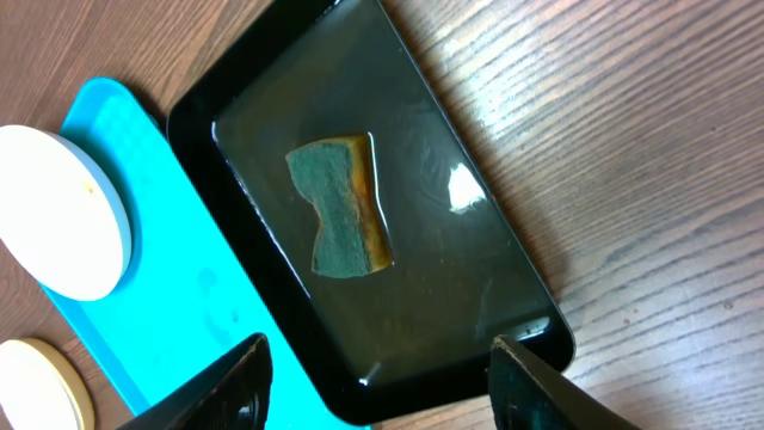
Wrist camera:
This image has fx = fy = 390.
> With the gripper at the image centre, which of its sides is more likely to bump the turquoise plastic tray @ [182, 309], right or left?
Left.
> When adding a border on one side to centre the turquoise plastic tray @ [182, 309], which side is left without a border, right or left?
Right.
